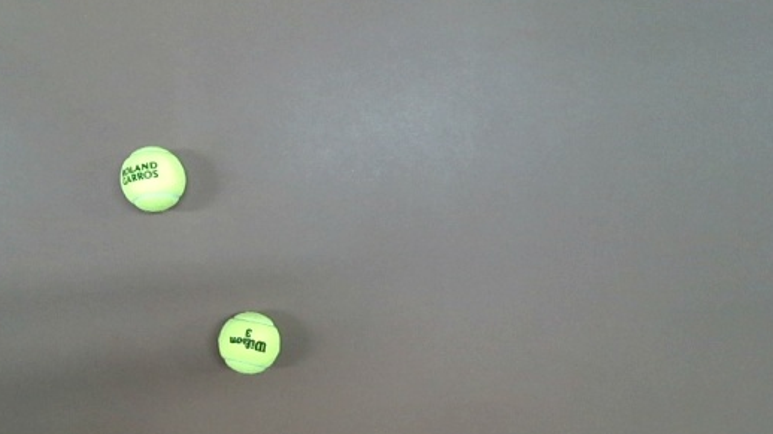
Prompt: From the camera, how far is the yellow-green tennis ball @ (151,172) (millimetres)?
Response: 591

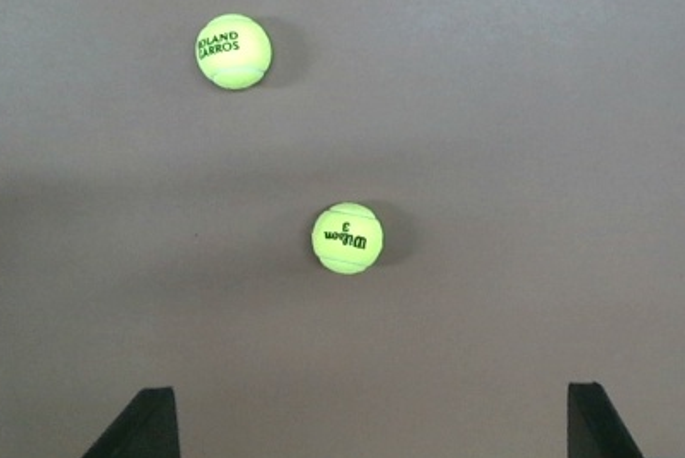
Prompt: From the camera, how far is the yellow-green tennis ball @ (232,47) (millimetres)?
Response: 590

